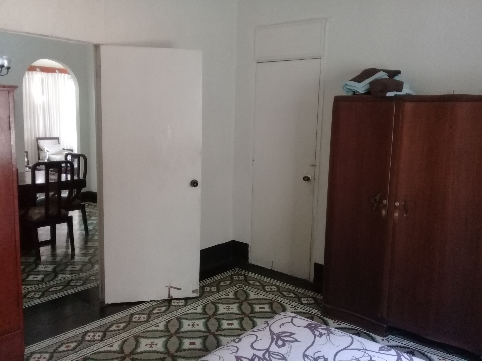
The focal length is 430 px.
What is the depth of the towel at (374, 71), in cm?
323.4
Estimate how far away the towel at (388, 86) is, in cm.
314.0
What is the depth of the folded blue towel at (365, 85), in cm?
327.8
